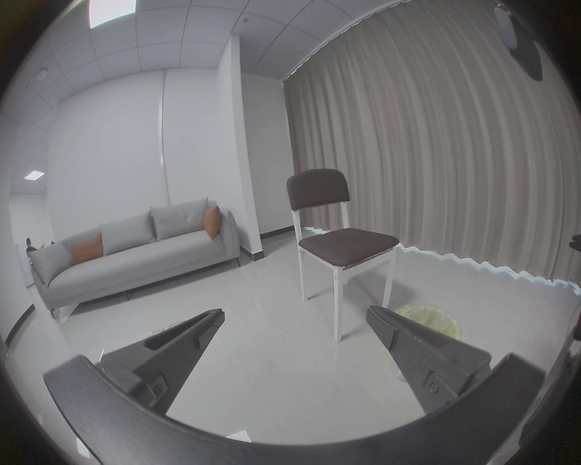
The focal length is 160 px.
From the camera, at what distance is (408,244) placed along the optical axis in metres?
1.438

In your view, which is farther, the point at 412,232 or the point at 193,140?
the point at 193,140

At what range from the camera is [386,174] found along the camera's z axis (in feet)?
4.863

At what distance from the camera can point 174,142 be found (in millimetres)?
1591

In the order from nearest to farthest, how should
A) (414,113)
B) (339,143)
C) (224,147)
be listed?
(414,113)
(224,147)
(339,143)

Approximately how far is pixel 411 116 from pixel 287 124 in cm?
209.6

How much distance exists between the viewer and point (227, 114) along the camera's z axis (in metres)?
1.435

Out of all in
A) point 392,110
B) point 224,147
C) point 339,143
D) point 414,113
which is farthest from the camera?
point 339,143

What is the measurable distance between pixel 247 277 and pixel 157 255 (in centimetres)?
86.6

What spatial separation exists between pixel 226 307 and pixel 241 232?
100.8cm

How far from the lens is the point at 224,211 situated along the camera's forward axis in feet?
4.821

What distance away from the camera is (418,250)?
1.368 m

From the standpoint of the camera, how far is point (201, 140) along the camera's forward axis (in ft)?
5.744

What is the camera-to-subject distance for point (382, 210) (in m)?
1.657

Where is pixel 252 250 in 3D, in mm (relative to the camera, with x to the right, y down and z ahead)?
(-441, 190, 1724)

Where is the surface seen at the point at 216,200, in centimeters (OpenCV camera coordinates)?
(-104.7, -46.3, 203.9)

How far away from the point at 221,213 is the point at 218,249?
1.157ft

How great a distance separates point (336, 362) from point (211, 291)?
1.095 m

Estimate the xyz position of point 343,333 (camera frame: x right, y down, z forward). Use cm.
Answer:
(25.9, 50.4, 69.1)

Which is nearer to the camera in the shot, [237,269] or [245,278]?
[245,278]

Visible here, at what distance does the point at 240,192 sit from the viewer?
5.209ft

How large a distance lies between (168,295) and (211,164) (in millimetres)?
1667

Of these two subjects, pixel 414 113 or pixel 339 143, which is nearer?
pixel 414 113
